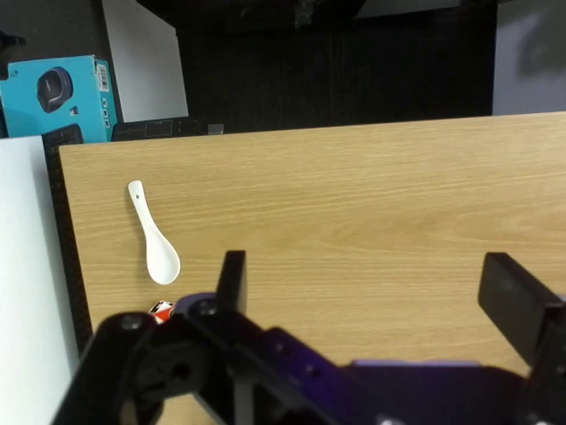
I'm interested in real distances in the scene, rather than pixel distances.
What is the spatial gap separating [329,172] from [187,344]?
461 mm

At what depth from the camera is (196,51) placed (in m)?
1.261

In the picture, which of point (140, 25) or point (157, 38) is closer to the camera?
point (140, 25)

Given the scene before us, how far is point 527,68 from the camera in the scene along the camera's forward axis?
1.049 metres

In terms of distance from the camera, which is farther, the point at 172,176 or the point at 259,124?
the point at 259,124

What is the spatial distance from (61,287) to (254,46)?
2.947 ft

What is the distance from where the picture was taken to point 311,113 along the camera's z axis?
1.293m

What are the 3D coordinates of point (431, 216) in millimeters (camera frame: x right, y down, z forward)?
(195, 5, 568)

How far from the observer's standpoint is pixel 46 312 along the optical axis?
58.6 centimetres

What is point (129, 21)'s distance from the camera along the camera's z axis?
866 mm

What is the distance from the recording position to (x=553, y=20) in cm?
92.8

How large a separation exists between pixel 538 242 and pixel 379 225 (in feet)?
0.690

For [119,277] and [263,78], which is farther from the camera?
[263,78]

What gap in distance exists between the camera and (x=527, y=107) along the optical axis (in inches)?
42.00

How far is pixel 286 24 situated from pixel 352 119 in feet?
1.079

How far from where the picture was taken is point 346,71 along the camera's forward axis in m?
1.261

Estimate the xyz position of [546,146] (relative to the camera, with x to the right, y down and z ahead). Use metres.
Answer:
(0.331, -0.083, 0.543)

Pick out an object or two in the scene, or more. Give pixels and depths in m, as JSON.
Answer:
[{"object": "spoon", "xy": [163, 261], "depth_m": 0.539}, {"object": "counter", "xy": [380, 224], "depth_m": 0.572}]
